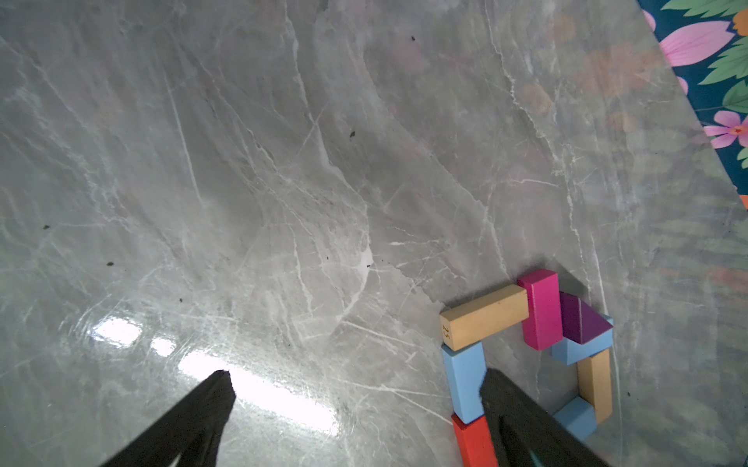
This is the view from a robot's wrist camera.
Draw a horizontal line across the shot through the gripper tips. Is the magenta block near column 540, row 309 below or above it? Above.
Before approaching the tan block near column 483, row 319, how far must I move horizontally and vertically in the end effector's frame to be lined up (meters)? Right 0.094 m, down 0.060 m.
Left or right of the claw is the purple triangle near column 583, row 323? Right.
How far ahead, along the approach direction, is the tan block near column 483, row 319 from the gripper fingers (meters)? Approximately 0.093 m.
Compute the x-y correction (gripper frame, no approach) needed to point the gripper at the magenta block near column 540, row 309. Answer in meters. Right 0.151 m, down 0.066 m.
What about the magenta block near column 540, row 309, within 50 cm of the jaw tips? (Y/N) Y.
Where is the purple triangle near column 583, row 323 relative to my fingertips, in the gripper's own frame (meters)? Right 0.184 m, down 0.073 m, forward 0.102 m.
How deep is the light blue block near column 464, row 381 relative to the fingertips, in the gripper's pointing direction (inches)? Approximately 2.9 in.
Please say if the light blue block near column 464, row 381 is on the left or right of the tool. Right.
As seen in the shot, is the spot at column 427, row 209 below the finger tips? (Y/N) N.
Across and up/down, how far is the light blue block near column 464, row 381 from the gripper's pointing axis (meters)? Right 0.079 m, down 0.102 m.
